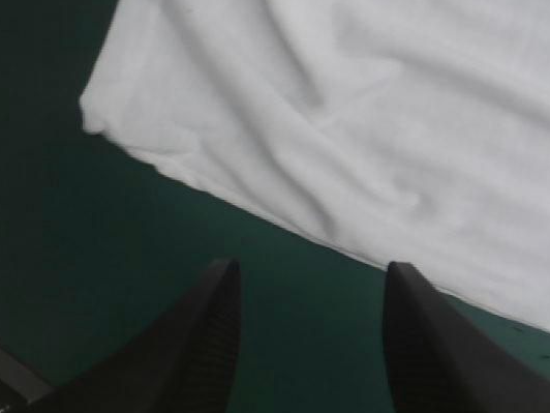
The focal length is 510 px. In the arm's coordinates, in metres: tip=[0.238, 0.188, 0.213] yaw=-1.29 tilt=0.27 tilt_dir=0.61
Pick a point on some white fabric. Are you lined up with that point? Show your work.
White fabric: at (416, 99)
Going straight down, the gripper lands at: (331, 201)
Offset right in the picture ≈ 0.038 m
Offset up in the picture ≈ 0.050 m
Picture right, in the arm's axes = (cos(yaw), sin(yaw)) = (cos(-1.29), sin(-1.29)) = (0.277, -0.961)
Picture up, in the arm's axes = (-sin(yaw), cos(yaw)) = (0.961, 0.277)
Move = offset right * picture right + offset up * picture up = 0.038 * (0.277, -0.961) + 0.050 * (0.961, 0.277) = (0.059, -0.023) m
New position = tip + move = (0.238, 0.188) + (0.059, -0.023) = (0.297, 0.165) m
Distance to move = sqrt(0.059^2 + (-0.023)^2) = 0.063 m
Lined up (within 0.02 m)? 0.063 >= 0.02, so no
